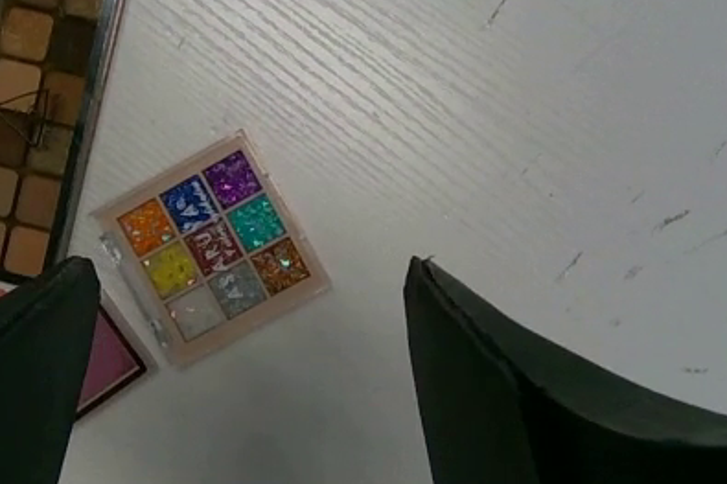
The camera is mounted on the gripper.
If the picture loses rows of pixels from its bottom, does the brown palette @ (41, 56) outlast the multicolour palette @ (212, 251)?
yes

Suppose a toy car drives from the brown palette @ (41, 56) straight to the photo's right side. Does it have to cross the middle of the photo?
yes

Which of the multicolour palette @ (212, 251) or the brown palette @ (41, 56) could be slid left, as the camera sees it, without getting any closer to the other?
the brown palette

